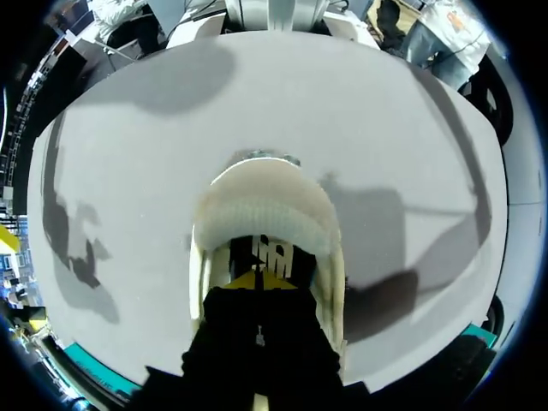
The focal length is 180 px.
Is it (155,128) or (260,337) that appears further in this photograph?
(155,128)

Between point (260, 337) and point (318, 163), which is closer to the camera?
point (260, 337)

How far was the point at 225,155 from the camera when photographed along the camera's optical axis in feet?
0.539

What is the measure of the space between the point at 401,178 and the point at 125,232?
12.70 inches

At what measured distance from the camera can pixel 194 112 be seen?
0.166m

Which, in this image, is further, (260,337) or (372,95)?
(372,95)

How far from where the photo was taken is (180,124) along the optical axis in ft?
0.544

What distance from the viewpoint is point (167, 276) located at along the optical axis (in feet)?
0.526

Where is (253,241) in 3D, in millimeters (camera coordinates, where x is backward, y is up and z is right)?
(-122, -25, -9)

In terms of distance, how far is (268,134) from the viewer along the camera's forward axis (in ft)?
0.541

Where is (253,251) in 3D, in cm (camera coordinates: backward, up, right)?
(-12.1, -3.2, -0.9)

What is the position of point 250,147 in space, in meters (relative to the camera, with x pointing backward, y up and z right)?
(-0.164, 0.053, -0.015)

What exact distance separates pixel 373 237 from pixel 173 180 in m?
0.211

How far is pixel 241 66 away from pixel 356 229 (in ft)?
0.731

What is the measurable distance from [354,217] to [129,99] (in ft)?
1.053

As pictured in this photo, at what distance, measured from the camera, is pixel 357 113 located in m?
0.166

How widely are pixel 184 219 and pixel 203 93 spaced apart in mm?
139

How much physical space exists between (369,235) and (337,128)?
11.4cm

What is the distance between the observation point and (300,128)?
16.5 cm

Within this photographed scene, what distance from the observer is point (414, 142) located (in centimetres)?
16.5

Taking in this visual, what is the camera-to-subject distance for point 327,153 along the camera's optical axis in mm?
164
